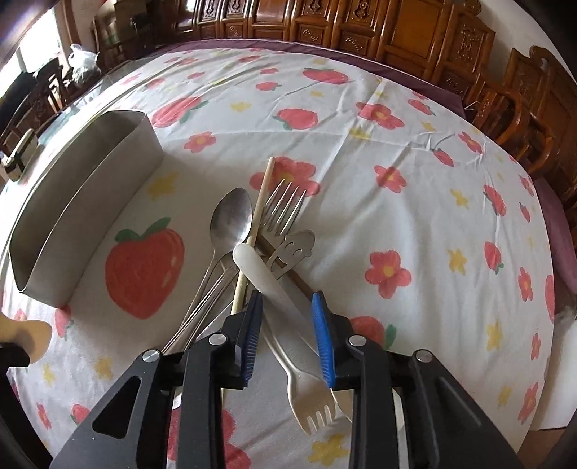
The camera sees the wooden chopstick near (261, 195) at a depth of 171 mm.
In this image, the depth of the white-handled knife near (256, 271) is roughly 126 mm.
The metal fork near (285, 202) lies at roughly 173 mm from the camera.
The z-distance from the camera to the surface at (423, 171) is 199 mm.
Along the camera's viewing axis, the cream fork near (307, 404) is 110 mm out.
